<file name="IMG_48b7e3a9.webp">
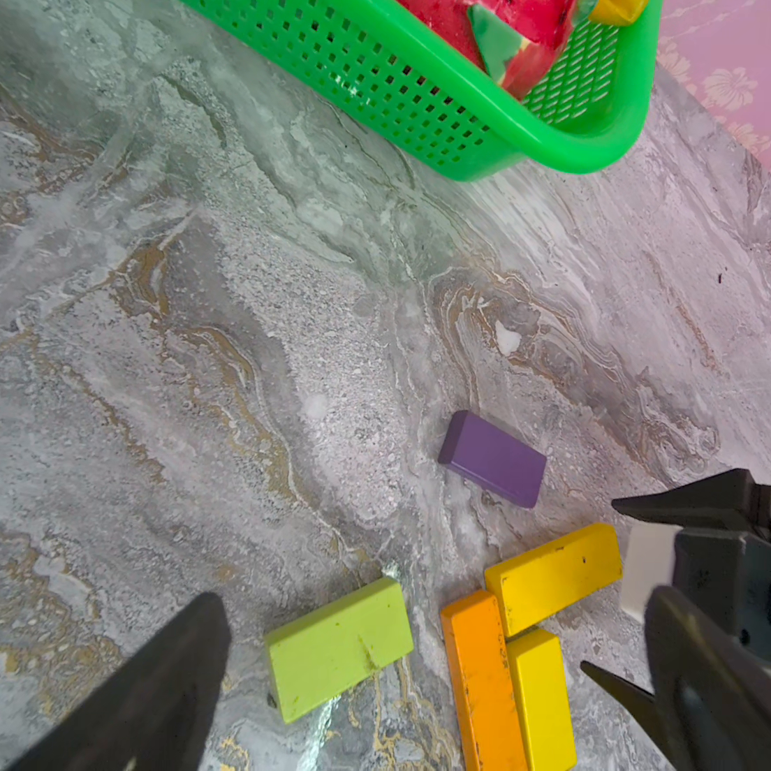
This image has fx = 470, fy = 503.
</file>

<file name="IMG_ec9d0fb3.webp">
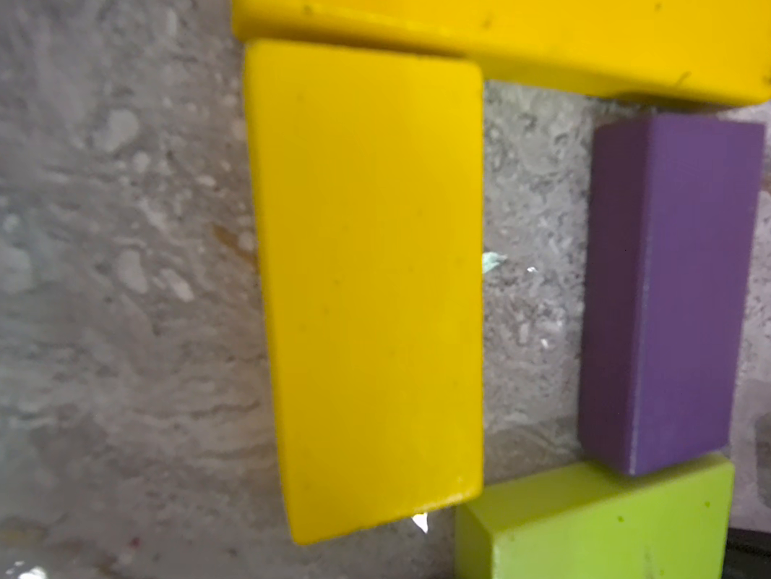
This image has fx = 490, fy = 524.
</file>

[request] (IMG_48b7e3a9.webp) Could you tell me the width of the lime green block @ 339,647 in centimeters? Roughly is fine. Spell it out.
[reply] three centimetres
